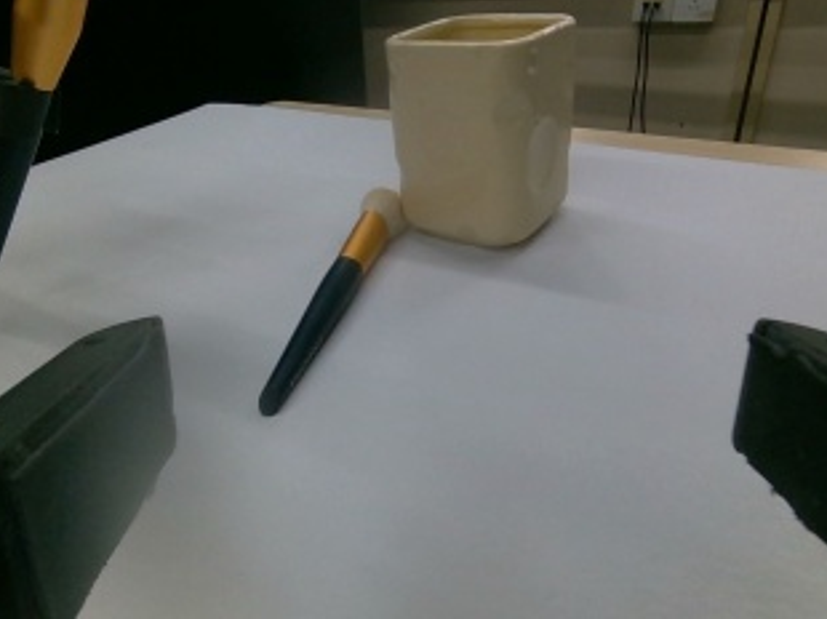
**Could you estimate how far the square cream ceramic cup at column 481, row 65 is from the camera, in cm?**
Maybe 26.5 centimeters.

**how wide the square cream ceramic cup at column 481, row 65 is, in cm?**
roughly 9.5 centimeters

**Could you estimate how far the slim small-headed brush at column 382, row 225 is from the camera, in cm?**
Its depth is about 32.9 centimeters.

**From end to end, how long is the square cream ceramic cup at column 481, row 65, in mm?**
Around 135 millimeters long.

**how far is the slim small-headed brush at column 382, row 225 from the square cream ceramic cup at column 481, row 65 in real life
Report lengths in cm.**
roughly 10.3 centimeters

